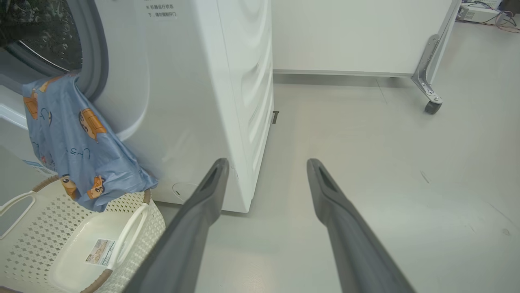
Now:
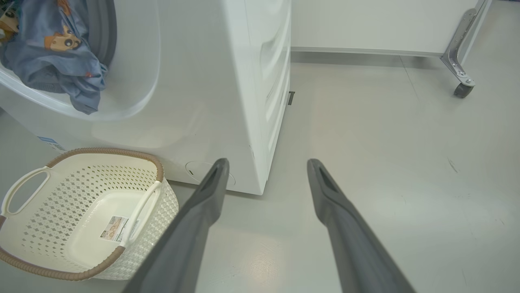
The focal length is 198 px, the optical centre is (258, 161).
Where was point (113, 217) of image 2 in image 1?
[99, 240]
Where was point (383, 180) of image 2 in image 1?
[363, 194]
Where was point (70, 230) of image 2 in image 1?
[54, 255]
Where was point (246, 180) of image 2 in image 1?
[231, 200]
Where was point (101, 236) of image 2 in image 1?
[87, 260]
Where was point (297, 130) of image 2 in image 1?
[282, 147]
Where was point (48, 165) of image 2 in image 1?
[34, 189]
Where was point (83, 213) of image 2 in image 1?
[67, 237]
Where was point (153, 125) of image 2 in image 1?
[141, 149]
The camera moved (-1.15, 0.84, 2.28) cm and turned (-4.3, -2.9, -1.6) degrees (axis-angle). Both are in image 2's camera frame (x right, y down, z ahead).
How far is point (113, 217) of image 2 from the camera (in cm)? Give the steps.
In image 1: (99, 240)
Lens distortion: small
With the camera's turn undone = (99, 240) rotated by (4.3, 2.9, 1.6) degrees = (117, 217)
Disparity in x = 117 - 113 = 4 px, too small to triangulate
Depth ≈ 49.5 cm
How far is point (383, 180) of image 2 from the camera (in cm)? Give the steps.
In image 1: (363, 194)
Lens distortion: small
With the camera's turn undone = (363, 194) rotated by (4.3, 2.9, 1.6) degrees = (374, 183)
Disparity in x = 374 - 383 = -9 px, too small to triangulate
Depth ≈ 50.1 cm
